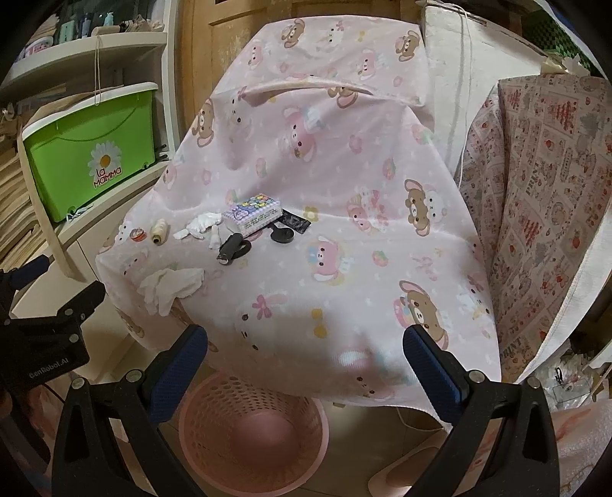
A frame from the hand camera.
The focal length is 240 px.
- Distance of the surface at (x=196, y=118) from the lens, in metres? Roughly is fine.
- Approx. 0.32m
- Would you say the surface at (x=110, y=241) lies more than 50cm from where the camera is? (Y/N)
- N
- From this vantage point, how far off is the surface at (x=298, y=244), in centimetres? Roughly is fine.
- Approx. 31cm
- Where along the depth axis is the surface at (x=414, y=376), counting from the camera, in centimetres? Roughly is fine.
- Approx. 17cm
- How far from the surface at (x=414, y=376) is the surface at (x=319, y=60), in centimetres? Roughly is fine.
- Approx. 58cm
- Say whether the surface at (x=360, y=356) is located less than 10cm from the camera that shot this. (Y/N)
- N
